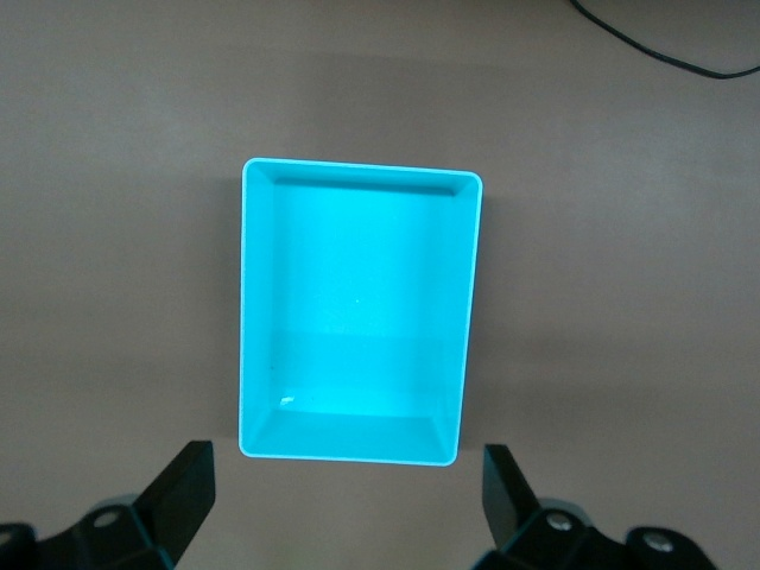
Along the gripper's axis, how far is the turquoise bin at column 358, row 252 ahead of the jaws? Answer in mm.
=> That'd be 396 millimetres.
What's the vertical misalignment between the gripper heading and the turquoise bin at column 358, row 252, seen in the wrist cam? Answer in mm.
=> Just 56 millimetres up.
